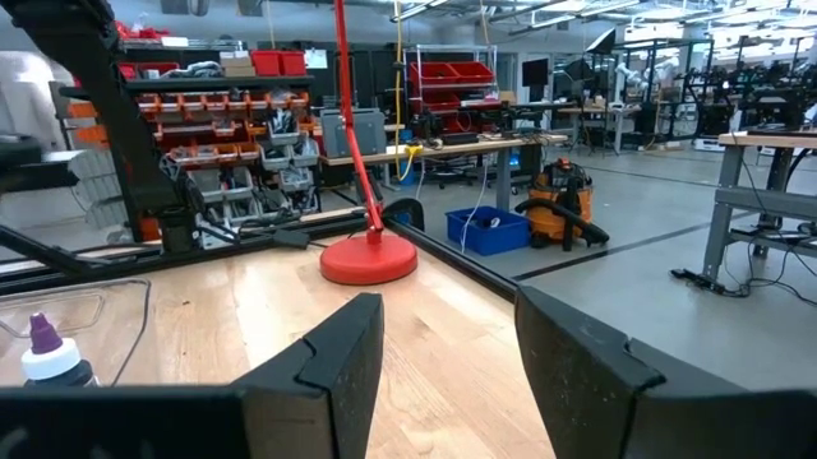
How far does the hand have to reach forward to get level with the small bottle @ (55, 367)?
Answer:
0.116 m
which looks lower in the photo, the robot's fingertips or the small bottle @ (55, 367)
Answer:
The small bottle @ (55, 367)
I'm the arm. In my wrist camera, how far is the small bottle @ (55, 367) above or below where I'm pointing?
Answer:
Down 0.117 m
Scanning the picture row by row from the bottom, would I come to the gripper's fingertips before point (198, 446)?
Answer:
No
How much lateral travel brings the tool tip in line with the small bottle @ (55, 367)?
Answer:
Left 0.239 m
